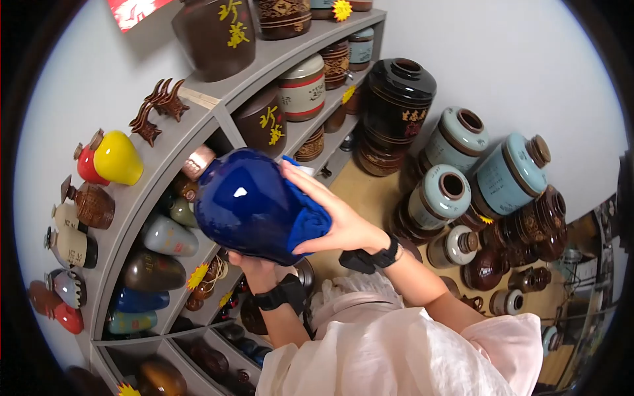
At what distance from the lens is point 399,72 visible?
86.4 cm

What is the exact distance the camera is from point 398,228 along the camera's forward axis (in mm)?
1200

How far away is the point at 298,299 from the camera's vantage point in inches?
12.96

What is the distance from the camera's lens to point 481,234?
4.528ft

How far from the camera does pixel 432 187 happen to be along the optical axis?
0.813 m

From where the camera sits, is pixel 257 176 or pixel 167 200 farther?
pixel 167 200

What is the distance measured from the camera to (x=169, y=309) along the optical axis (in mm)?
560

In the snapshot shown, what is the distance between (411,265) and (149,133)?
619 mm

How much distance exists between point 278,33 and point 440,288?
84.9cm

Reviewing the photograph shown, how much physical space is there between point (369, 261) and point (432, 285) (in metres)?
0.128

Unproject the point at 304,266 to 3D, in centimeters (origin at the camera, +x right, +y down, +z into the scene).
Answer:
(-10.1, 32.8, 100.0)

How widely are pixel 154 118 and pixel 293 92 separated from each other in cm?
51.5

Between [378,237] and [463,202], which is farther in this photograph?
[463,202]

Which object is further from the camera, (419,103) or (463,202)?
(419,103)

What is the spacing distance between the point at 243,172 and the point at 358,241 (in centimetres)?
17.6

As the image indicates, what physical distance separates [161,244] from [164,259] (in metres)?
0.082

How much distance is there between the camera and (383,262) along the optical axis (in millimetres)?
291

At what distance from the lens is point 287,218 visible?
27.5 centimetres

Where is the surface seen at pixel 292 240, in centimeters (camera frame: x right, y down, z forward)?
(-4.0, 4.8, 25.2)

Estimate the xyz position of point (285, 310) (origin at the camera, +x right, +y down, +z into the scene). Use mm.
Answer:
(-70, 195, 326)

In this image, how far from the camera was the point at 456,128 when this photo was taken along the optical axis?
859 millimetres

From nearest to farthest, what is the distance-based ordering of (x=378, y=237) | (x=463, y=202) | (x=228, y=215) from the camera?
(x=228, y=215) → (x=378, y=237) → (x=463, y=202)

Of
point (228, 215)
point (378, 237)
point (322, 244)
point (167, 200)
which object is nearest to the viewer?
point (228, 215)
